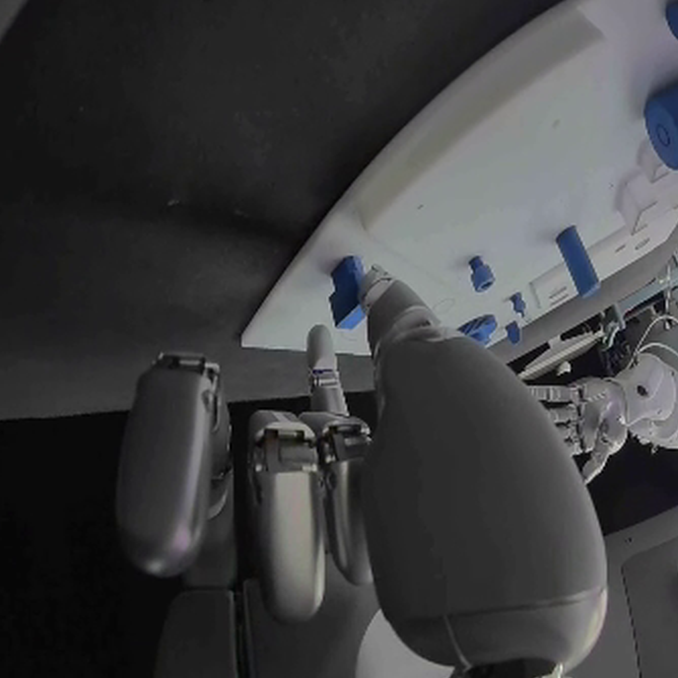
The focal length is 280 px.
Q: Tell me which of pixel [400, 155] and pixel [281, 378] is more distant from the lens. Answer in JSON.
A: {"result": "pixel [281, 378]"}
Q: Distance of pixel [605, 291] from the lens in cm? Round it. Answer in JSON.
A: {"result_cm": 36}
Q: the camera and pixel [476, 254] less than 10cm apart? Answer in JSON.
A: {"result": false}
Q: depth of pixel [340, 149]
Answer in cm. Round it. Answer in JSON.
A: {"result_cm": 10}
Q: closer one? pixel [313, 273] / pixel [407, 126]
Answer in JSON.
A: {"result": "pixel [407, 126]"}
